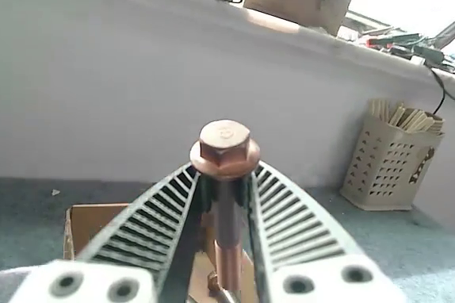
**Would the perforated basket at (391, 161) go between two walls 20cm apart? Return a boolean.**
true

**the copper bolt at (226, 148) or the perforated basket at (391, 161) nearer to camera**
copper bolt

